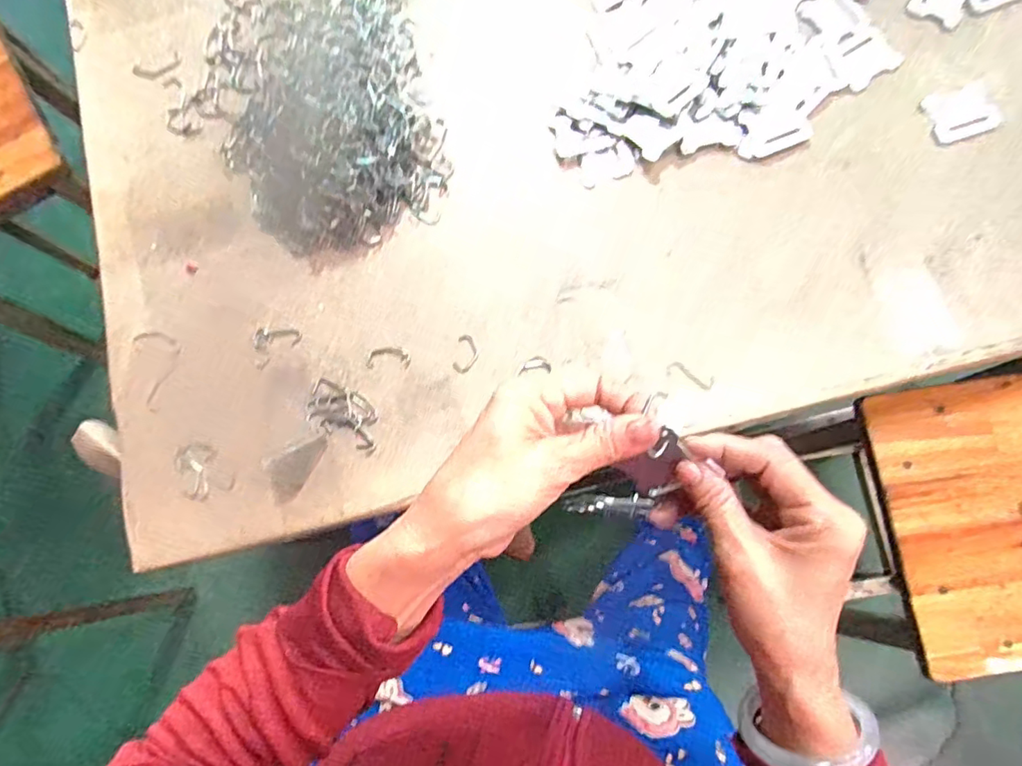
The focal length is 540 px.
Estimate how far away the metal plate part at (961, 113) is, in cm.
45.4
